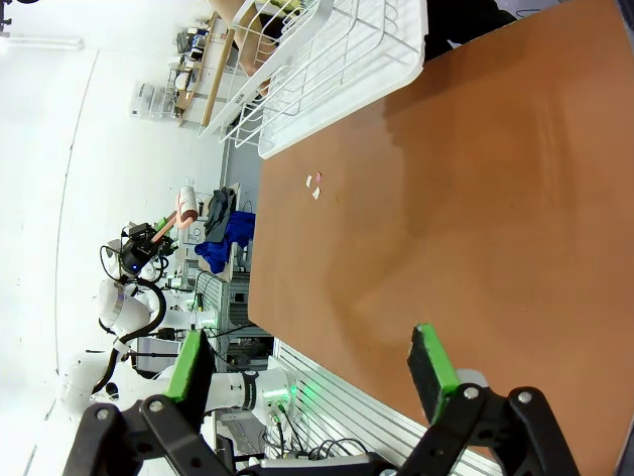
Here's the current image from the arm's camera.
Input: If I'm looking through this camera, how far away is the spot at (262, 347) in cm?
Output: 261
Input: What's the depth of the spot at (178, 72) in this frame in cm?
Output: 405
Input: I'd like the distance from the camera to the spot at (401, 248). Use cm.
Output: 60
